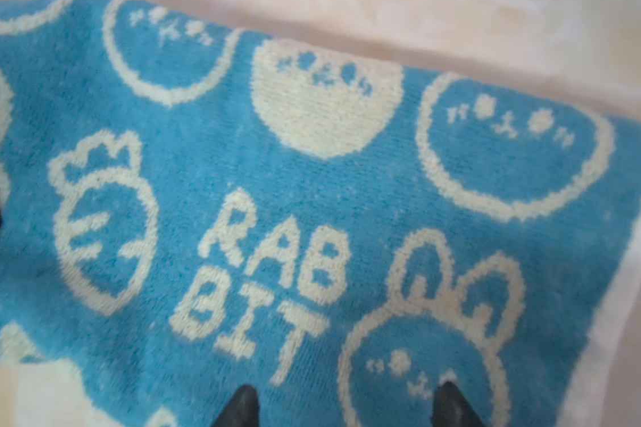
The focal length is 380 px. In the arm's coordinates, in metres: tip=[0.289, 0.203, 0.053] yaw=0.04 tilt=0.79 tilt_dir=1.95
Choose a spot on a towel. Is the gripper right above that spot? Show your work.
Towel: at (332, 228)
Spot straight below the gripper: (359, 389)
Error right in the picture: about -0.007 m
Error up in the picture: about 0.044 m
Picture right, in the arm's axes = (cos(yaw), sin(yaw)) = (cos(0.04), sin(0.04)) = (0.999, 0.040)
Picture up, in the arm's axes = (-sin(yaw), cos(yaw)) = (-0.040, 0.999)
Move = error right * picture right + error up * picture up = -0.007 * (0.999, 0.040) + 0.044 * (-0.040, 0.999) = (-0.009, 0.044) m
Goal = tip + move = (0.289, 0.203) + (-0.009, 0.044) = (0.280, 0.247) m
Length of the move = sqrt((-0.009)^2 + 0.044^2) = 0.045 m
Lined up (within 0.02 m)? 0.045 >= 0.02, so no
